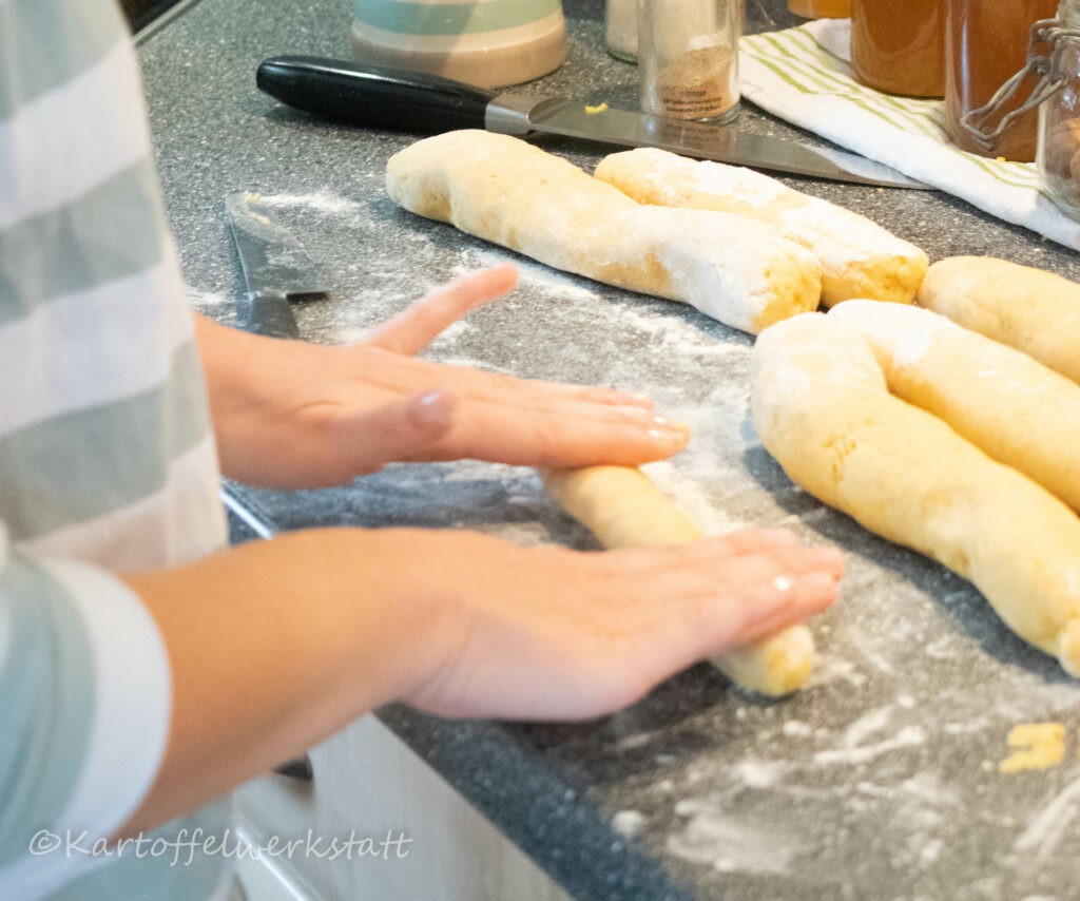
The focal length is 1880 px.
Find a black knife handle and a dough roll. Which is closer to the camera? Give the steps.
Black knife handle: pixel (373, 95), depth ≈ 98.7 cm
Dough roll: pixel (603, 228), depth ≈ 83.0 cm
Depths: 83.0 < 98.7
Closer to the camera: dough roll
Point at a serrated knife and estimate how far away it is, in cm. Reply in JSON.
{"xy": [537, 116], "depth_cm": 96.6}
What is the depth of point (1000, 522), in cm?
62.0
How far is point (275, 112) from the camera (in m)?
1.04
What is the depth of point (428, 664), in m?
0.55
